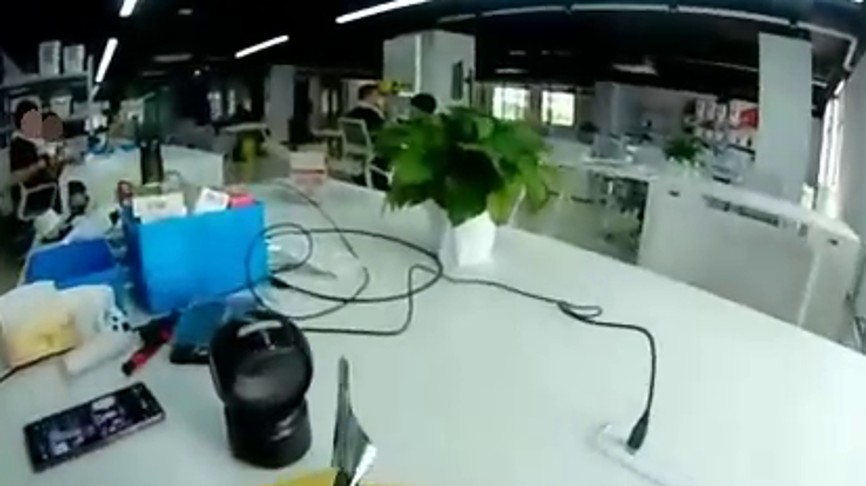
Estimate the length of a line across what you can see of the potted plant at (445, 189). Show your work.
Actual size: about 30.7 cm
Edges: (388, 202), (546, 168)
Apparent size = sqrt((546 - 388)^2 + (202 - 168)^2) = 162 px
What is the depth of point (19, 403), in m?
0.401
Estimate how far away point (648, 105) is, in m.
4.552
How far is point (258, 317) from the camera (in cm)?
36.4
